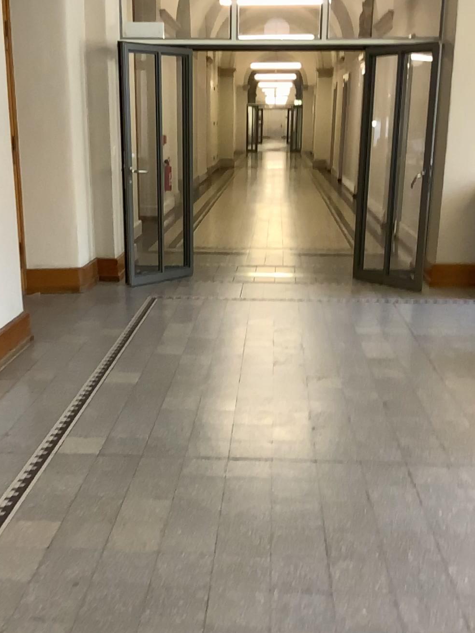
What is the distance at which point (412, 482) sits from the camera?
10.7 ft

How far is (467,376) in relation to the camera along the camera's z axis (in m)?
4.57

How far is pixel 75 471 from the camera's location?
3.35m

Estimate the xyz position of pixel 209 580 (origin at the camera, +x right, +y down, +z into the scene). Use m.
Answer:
(-0.09, 0.88, 2.57)

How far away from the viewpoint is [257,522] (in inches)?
116

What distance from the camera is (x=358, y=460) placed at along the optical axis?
348 cm

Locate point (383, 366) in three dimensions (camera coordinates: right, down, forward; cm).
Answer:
(90, 31, 476)

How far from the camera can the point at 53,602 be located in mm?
2447

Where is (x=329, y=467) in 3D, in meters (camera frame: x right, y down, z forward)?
(0.40, 0.67, 3.40)

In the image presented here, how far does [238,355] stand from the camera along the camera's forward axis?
496cm

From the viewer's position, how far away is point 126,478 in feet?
10.8

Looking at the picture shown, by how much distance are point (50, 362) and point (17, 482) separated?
1.63 metres

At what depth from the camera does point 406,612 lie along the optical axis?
241cm
